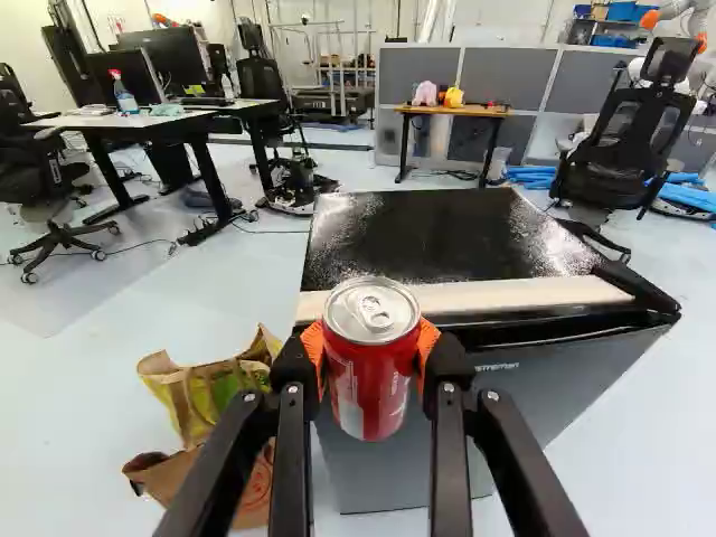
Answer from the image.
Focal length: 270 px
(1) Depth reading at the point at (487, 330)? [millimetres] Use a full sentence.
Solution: The distance from the camera to the point at (487, 330) is 313 millimeters.
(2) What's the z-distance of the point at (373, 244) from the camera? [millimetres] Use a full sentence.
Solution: The depth of the point at (373, 244) is 435 millimeters.
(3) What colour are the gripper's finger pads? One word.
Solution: Orange
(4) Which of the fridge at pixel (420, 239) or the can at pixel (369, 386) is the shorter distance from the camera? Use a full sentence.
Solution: The fridge at pixel (420, 239) and the can at pixel (369, 386) differ in depth, and the closer of them is the can.
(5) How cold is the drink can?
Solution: Can't tell from a photo.
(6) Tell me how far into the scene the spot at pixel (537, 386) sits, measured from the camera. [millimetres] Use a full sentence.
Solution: The camera sees the spot at pixel (537, 386) at a depth of 375 millimeters.
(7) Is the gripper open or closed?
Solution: Closed around a can.
